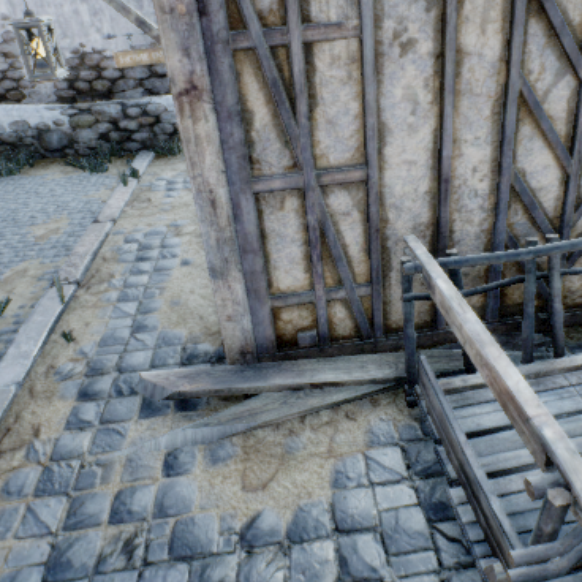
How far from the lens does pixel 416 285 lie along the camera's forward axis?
3676mm

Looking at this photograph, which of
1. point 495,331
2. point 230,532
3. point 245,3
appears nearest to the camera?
point 245,3

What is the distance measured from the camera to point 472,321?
2449 millimetres

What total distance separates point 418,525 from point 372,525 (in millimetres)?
242

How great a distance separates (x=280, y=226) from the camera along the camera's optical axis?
3.35m

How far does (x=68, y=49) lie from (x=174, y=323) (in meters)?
6.59

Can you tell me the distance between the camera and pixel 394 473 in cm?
312

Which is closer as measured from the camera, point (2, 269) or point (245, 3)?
point (245, 3)

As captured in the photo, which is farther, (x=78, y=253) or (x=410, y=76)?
(x=78, y=253)

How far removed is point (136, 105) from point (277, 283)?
6.32m

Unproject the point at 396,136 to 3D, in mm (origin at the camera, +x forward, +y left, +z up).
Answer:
(3040, -664, 976)

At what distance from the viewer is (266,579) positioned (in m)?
2.75

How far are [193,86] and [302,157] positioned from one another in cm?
76

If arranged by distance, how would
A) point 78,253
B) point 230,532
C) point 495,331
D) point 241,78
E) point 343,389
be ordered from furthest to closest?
point 78,253, point 495,331, point 343,389, point 230,532, point 241,78

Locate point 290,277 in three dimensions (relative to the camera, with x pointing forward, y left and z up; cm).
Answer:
(357, 0, 11)

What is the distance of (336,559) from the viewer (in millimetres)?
2782

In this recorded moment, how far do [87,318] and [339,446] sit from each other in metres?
2.71

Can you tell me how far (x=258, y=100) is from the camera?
113 inches

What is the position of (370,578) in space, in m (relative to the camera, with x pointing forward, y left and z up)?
(2.69, -0.40, -1.37)

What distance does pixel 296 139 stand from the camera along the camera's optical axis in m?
2.99

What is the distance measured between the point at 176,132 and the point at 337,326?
614cm

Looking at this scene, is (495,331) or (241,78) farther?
(495,331)

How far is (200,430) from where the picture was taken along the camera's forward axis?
3520mm
